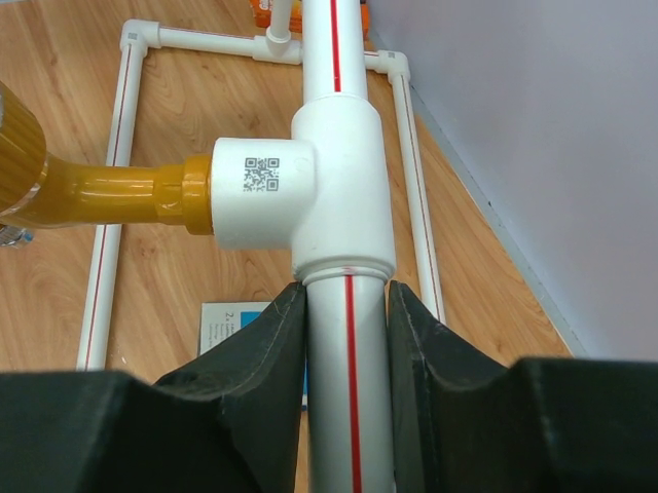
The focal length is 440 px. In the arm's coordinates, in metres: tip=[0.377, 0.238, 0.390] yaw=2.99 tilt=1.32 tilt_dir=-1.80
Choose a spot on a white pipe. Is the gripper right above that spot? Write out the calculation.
White pipe: at (105, 254)
Going straight down, the gripper lands at: (329, 297)
Gap right in the picture: about -0.173 m
Gap up in the picture: about 0.142 m
Picture right, in the arm's axes = (cos(yaw), sin(yaw)) = (cos(2.99), sin(2.99)) = (-0.989, 0.151)
Picture up, in the arm's axes = (-sin(yaw), cos(yaw)) = (-0.151, -0.989)
Move = gap right * picture right + gap up * picture up = -0.173 * (-0.989, 0.151) + 0.142 * (-0.151, -0.989) = (0.150, -0.167) m
Target = tip + move = (0.377, 0.238) + (0.150, -0.167) = (0.527, 0.071) m
Length of the move = sqrt(0.150^2 + (-0.167)^2) = 0.224 m
Lined up (within 0.02 m)? 0.224 >= 0.02, so no
